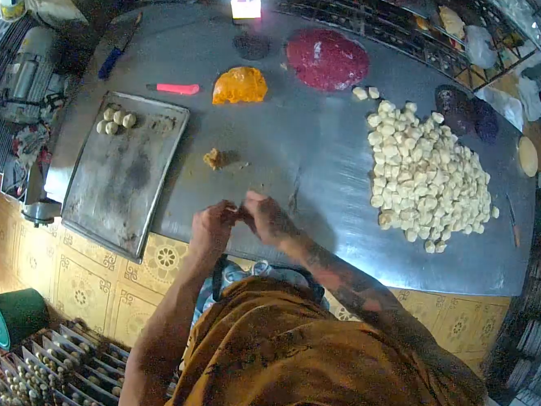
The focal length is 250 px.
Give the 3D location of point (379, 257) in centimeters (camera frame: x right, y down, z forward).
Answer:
(31.0, 15.5, 65.4)

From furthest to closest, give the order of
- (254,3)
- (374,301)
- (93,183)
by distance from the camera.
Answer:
(93,183) → (254,3) → (374,301)

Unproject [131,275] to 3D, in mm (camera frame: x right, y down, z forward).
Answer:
(-838, 458, 1324)

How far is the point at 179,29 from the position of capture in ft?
2.05

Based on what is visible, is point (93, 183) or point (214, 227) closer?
point (214, 227)

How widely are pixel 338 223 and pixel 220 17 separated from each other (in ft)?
2.41

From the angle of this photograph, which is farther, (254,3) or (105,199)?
(105,199)

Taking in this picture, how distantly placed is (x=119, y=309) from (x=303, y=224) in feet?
4.52

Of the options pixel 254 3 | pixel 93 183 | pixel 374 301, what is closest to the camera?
pixel 374 301

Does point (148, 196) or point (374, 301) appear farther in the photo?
point (148, 196)

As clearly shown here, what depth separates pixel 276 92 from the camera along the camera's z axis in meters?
0.66

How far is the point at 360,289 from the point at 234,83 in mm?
567

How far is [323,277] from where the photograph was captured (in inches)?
17.82

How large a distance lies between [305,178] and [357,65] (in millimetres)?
385

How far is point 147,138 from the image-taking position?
62.0 cm

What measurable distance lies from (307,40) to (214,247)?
61.2 cm

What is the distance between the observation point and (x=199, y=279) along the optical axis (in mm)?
428

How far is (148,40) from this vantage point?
0.62 m

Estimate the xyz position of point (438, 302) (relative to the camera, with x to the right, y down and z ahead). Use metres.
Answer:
(1.170, 0.687, 1.349)

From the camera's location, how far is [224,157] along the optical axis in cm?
64.0

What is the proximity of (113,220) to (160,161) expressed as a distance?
8.43 inches

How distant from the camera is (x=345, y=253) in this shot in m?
0.65

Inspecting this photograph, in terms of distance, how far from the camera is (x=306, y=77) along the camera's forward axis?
2.095 feet
